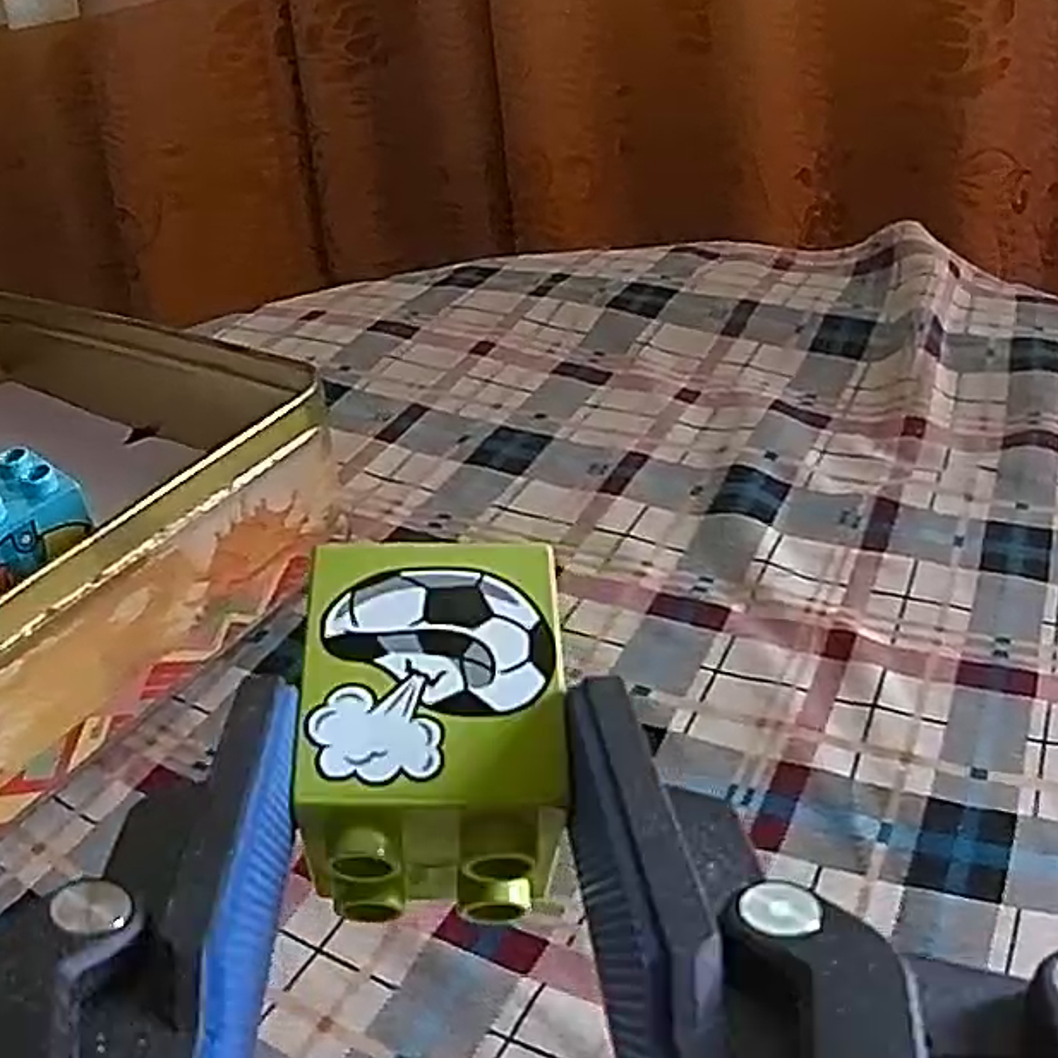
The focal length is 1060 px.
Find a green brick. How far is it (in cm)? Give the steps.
Pixel: (434, 645)
Edges: (430, 900), (435, 543)
Size in the image = sqrt((435 - 430)**2 + (900 - 543)**2) = 357 px
Physical size ~ 4.5 cm
Distance from the camera = focal length * physical size / size in the image = 1060 * 4.5 / 357 = 13.4 cm
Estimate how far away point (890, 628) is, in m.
0.24
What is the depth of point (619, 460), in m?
0.33
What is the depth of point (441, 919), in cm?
19.1
